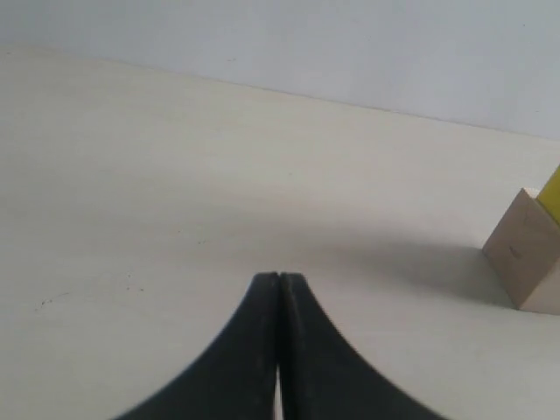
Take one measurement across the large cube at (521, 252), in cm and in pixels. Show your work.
Real size ≈ 10.7 cm
Endpoints: (521, 189), (521, 309)
Size in pixels = 309 - 189 = 120 px
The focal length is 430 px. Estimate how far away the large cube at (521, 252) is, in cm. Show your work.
Depth = focal length × real size / size in pixels = 430 × 10.7 / 120 = 38.3 cm
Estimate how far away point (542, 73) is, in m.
0.653
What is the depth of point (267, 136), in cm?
55.0
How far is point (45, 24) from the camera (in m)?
0.604
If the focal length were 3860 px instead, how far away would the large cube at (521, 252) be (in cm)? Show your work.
Depth = focal length × real size / size in pixels = 3860 × 10.7 / 120 = 344.2 cm
